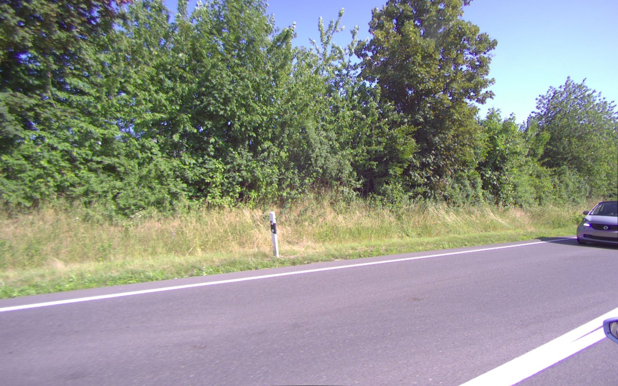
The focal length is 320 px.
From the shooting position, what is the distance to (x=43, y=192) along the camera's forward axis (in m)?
7.79

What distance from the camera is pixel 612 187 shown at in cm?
3051

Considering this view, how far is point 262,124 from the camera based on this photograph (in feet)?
35.2

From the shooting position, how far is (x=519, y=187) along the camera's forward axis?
19.4 meters

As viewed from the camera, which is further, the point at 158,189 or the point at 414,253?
the point at 158,189

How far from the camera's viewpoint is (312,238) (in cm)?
980

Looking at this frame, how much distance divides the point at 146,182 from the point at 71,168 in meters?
2.23

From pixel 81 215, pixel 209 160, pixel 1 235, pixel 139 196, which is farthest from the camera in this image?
pixel 209 160

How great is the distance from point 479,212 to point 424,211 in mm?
4054

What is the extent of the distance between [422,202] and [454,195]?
247cm

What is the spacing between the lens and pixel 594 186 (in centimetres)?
2730

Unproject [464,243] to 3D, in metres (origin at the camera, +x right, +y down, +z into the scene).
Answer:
(4.97, 1.52, 10.28)

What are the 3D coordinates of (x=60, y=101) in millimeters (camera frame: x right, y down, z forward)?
(-7716, -2762, 9731)

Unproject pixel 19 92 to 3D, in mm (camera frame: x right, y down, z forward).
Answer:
(-7983, -2707, 8662)

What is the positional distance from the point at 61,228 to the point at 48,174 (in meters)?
1.49

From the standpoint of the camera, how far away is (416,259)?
762 cm

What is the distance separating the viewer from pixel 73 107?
9279 mm

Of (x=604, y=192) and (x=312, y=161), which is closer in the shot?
(x=312, y=161)

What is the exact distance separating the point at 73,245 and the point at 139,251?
4.59ft

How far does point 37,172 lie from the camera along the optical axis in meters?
7.80

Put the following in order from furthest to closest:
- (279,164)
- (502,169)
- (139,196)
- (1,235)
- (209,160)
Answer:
(502,169) → (279,164) → (209,160) → (139,196) → (1,235)

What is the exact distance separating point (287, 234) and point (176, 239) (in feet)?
10.3

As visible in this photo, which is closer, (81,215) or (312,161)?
(81,215)
